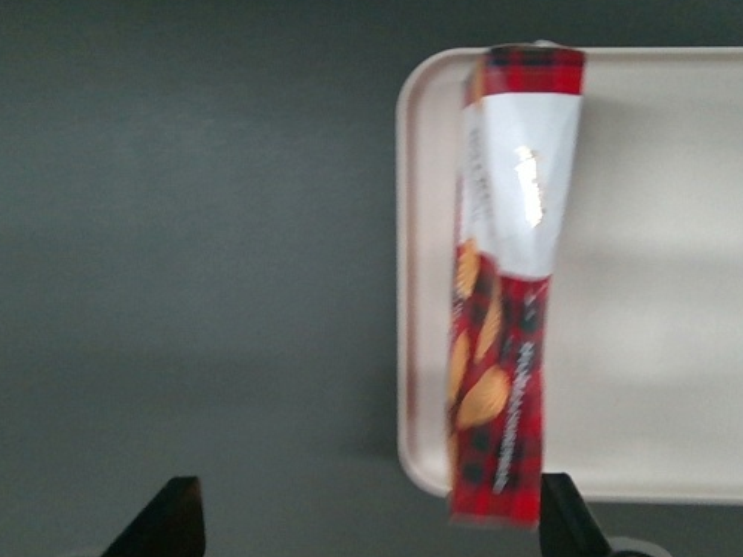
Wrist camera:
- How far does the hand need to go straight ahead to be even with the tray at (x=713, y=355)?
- about 7.4 in
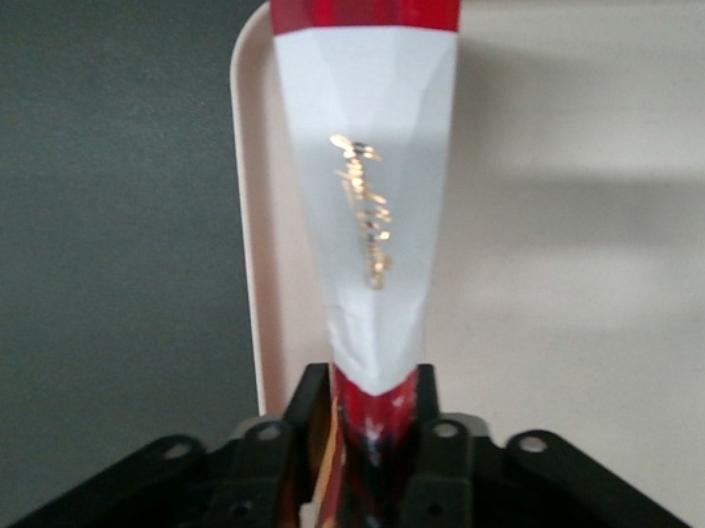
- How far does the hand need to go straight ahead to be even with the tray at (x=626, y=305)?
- about 2.4 in
